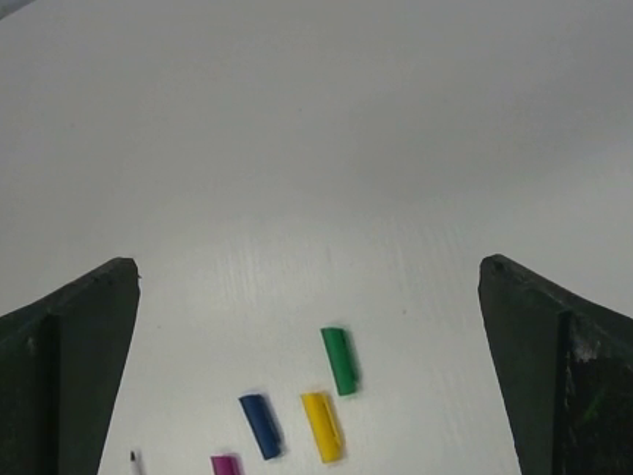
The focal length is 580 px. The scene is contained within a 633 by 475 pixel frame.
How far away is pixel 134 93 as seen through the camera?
491 millimetres

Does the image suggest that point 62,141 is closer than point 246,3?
No

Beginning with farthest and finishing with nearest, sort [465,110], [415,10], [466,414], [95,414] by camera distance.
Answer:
1. [415,10]
2. [465,110]
3. [466,414]
4. [95,414]

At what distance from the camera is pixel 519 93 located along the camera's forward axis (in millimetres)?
347

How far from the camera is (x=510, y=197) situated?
337 millimetres

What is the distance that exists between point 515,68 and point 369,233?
13.7cm

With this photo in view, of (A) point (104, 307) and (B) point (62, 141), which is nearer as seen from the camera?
(A) point (104, 307)

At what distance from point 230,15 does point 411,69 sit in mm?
170

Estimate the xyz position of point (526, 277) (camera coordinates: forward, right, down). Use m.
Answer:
(0.124, 0.045, 0.009)

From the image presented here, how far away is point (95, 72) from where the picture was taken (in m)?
0.52

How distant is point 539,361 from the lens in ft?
0.37

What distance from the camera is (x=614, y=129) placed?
1.049 ft

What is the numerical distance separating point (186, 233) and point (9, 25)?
0.36m

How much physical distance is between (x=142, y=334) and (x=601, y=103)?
344 millimetres

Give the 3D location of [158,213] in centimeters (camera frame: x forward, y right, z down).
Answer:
(44.9, -12.4, -1.9)

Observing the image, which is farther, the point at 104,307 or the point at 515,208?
the point at 515,208

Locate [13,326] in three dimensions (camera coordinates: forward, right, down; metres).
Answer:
(0.098, -0.052, 0.015)

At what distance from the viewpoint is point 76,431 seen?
4.45 inches

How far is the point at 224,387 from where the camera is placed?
0.39 metres

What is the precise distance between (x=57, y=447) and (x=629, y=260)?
0.29 metres

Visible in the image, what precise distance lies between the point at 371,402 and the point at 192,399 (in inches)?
5.08

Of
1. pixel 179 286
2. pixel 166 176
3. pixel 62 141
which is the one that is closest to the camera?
pixel 179 286

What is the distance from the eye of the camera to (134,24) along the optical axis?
20.12 inches
